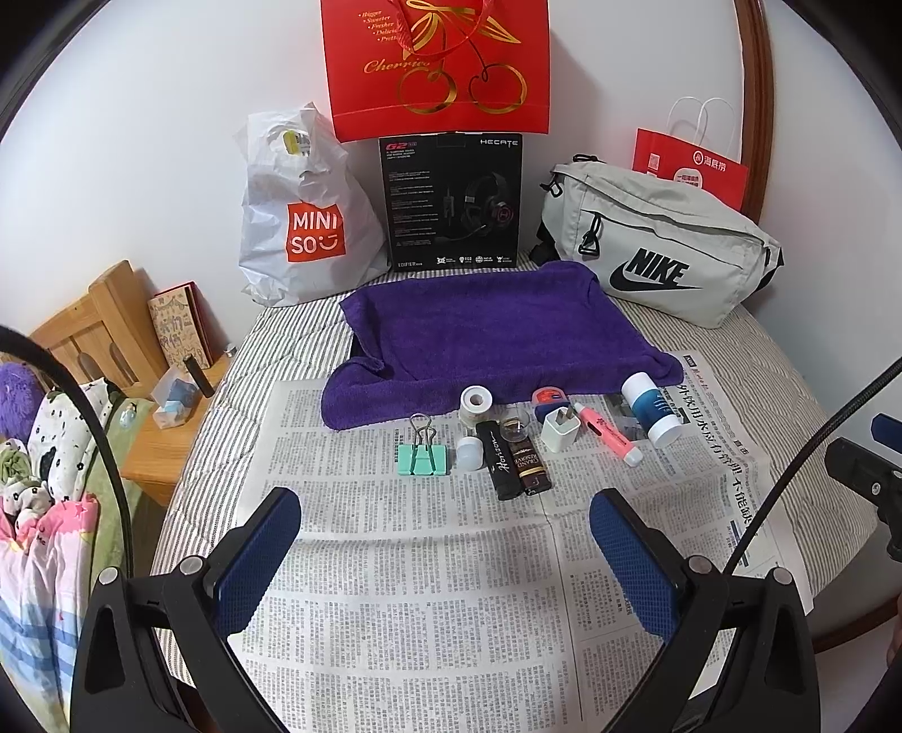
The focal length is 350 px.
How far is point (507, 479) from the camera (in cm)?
27.3
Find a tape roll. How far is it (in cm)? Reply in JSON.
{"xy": [474, 398], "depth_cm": 31.9}
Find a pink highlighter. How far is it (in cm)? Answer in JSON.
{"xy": [596, 423], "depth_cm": 30.7}
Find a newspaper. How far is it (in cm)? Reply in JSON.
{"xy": [421, 604], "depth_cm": 21.1}
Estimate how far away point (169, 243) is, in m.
0.54
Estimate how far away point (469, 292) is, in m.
0.47
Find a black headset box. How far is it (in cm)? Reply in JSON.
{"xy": [452, 186], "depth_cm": 45.4}
